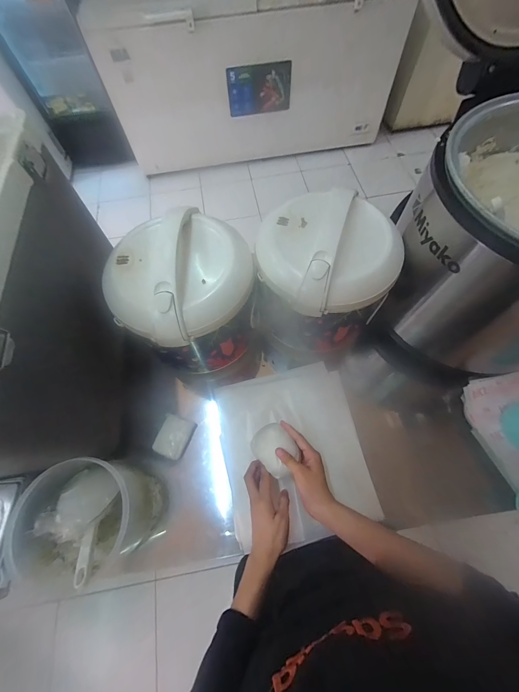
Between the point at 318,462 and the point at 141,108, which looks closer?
the point at 318,462

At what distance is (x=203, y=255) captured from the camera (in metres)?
0.43

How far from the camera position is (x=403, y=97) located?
1973mm

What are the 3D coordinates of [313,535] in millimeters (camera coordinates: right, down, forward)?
(91, 320, 455)

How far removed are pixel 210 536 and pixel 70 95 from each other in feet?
9.01

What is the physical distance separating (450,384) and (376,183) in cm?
201.7

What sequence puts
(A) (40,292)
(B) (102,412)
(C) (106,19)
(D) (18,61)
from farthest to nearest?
(D) (18,61), (C) (106,19), (B) (102,412), (A) (40,292)

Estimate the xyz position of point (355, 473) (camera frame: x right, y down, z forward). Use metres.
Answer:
(0.176, 0.235, 0.494)

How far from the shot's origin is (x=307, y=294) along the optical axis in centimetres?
40.8

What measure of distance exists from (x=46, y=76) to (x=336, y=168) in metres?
2.04

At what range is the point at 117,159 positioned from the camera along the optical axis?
2.16 metres

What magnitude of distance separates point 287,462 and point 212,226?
411 mm

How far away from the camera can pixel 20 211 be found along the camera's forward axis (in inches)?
13.98

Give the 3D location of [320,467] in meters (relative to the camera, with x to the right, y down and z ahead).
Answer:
(0.096, 0.190, 0.423)

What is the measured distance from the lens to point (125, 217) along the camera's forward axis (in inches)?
79.66

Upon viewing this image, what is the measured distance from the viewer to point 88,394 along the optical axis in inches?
19.43

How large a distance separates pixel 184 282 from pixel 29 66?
8.023ft

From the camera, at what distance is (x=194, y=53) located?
1.56 m

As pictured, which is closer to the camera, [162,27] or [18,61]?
[162,27]

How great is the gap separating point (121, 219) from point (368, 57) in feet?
6.42

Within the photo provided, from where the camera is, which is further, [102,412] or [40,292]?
[102,412]

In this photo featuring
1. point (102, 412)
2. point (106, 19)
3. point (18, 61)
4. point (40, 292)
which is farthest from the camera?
point (18, 61)

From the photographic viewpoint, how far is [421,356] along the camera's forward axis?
55.0 cm
